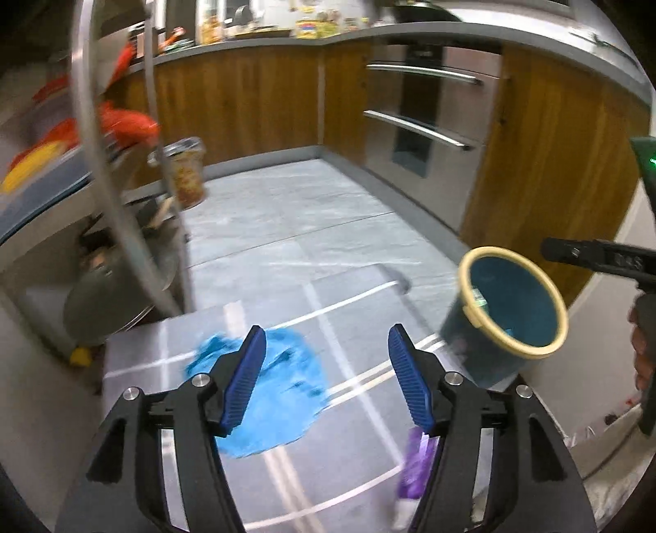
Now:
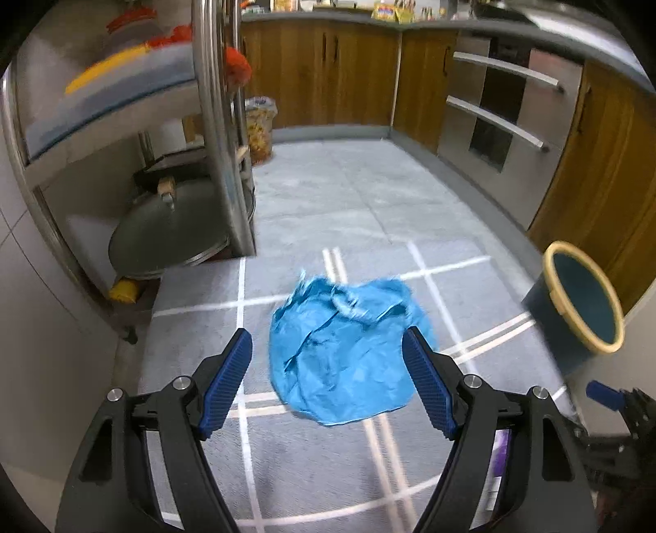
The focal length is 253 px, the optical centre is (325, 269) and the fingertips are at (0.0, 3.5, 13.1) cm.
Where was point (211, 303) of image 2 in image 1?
[143, 363]
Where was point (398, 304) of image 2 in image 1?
[284, 352]
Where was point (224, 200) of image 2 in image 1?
[137, 274]
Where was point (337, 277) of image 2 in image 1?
[236, 330]
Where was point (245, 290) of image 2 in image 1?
[167, 349]
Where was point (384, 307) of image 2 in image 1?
[272, 355]
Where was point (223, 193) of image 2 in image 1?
[134, 268]
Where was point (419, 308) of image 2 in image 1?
[309, 349]
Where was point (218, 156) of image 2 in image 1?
[122, 237]
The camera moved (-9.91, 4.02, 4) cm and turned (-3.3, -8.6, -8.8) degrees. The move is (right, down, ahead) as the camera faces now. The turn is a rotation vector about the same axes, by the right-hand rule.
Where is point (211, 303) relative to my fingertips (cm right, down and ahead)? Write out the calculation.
Same point in image 1: (143, 363)
Lens distortion: too large to triangulate
Estimated depth ≈ 28.7 cm
Right of the camera ≈ -14.0 cm
Down from the camera ≈ 4.3 cm
From the fingertips = (right, down, depth) - fingertips = (-14.0, 4.3, 28.7) - (0.0, 3.5, 13.1) = (-14.0, 0.8, 15.6) cm
Between the fingers? no
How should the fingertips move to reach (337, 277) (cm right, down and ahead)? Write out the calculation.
Same point in image 1: (236, 330)
Lens distortion: too large to triangulate
Estimated depth ≈ 32.3 cm
Right of the camera = (x - centre x) × depth / focal length = (337 - 325) × 32.3 / 253 = 1.5 cm
Down from the camera = (y - centre y) × depth / focal length = (277 - 269) × 32.3 / 253 = 1.0 cm
From the fingertips = (right, down, depth) - fingertips = (1.5, 1.0, 32.3) - (0.0, 3.5, 13.1) = (1.5, -2.5, 19.2) cm
Between the fingers? no
